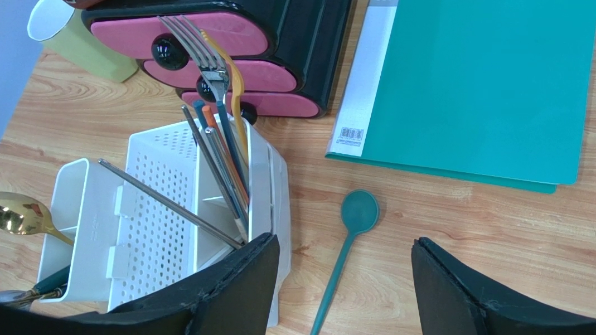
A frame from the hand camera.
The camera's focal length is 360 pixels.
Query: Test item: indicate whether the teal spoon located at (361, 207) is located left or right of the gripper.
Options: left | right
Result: right
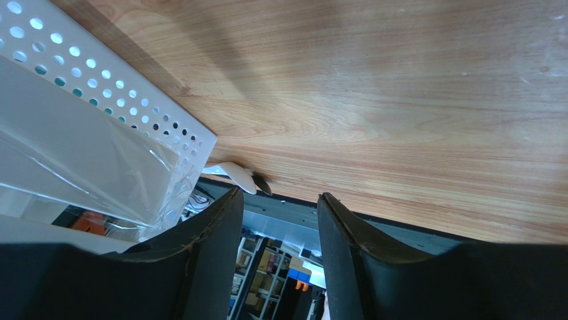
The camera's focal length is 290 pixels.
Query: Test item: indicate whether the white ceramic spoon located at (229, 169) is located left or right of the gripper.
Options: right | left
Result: left
